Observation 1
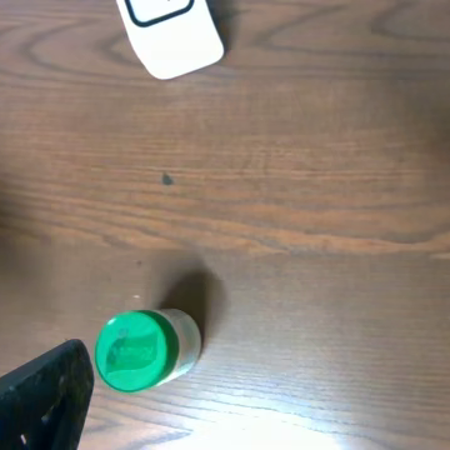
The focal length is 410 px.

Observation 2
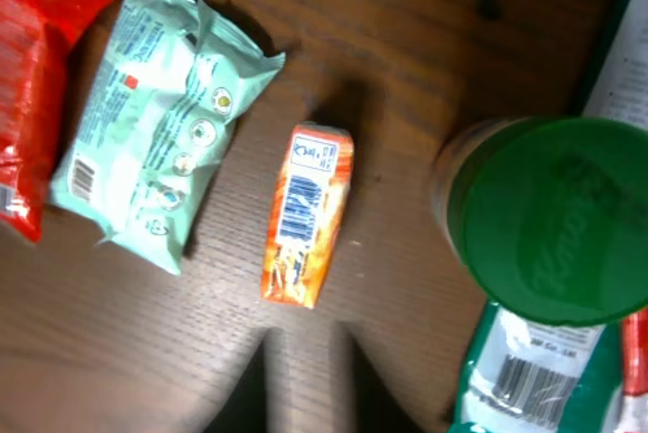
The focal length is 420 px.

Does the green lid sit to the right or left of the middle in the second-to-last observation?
left
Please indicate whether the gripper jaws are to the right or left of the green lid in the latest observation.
left
